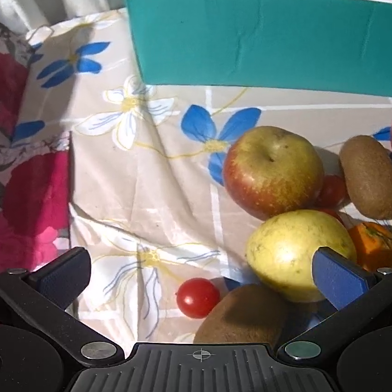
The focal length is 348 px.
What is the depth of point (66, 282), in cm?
11.1
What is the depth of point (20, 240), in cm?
25.7
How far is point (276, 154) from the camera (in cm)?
22.5
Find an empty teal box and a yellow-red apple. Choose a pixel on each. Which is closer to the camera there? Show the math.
Empty teal box: pixel (270, 43), depth ~ 30.8 cm
Yellow-red apple: pixel (272, 171), depth ~ 21.4 cm
Comparison: 21.4 < 30.8
Answer: yellow-red apple
